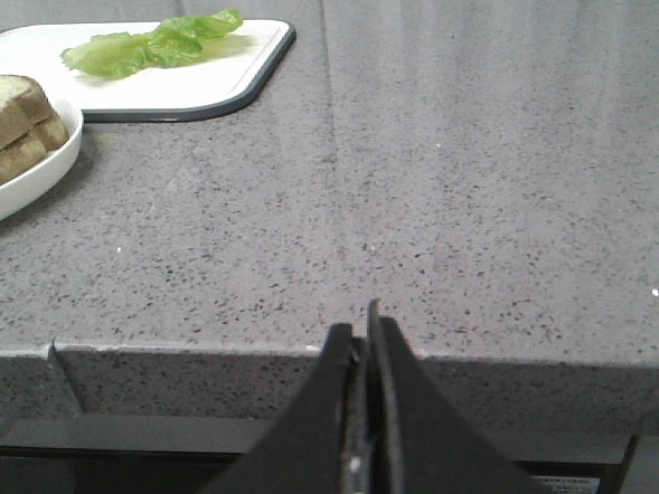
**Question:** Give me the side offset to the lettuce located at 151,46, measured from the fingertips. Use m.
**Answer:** left: 0.174 m

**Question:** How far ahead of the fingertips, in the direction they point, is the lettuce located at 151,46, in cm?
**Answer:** approximately 38.0 cm

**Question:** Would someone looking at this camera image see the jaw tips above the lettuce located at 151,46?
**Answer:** no

